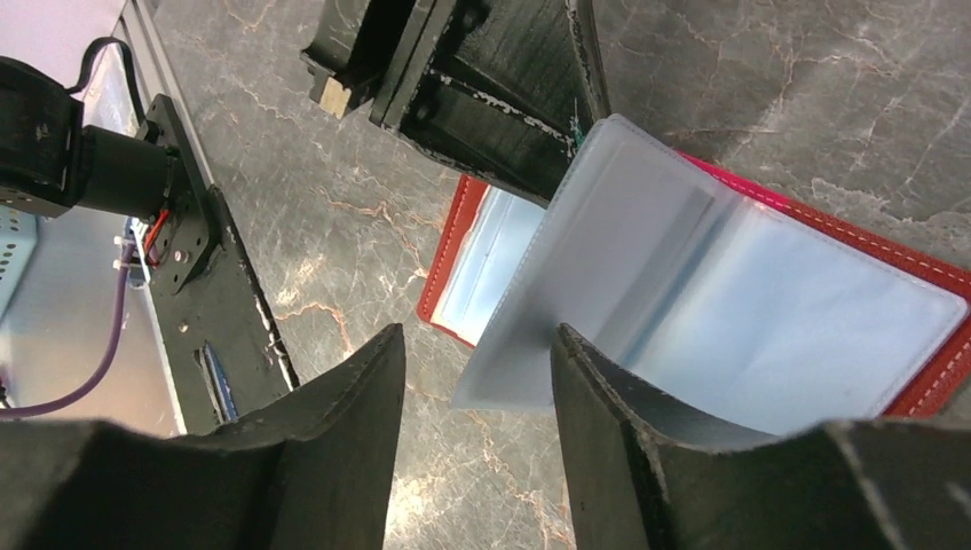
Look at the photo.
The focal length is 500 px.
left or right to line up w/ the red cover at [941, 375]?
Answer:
Hmm, right.
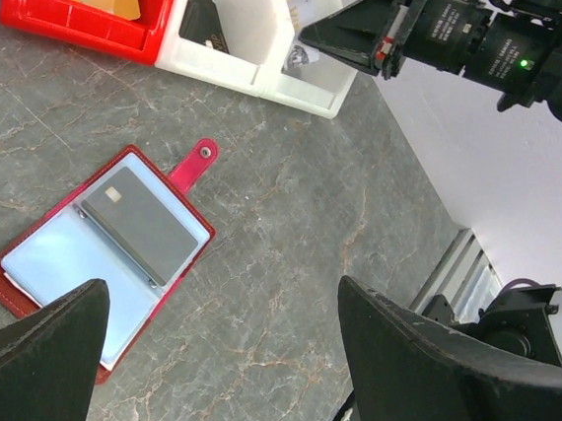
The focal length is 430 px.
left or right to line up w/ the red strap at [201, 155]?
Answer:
Hmm, left.
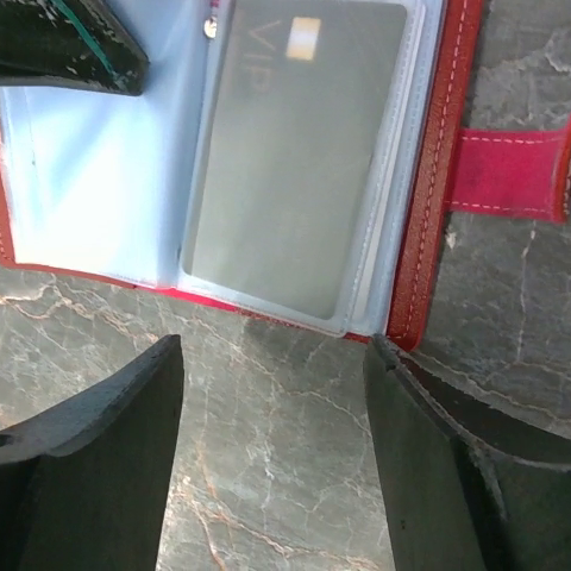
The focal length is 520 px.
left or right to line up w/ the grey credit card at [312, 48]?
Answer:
Hmm, right.
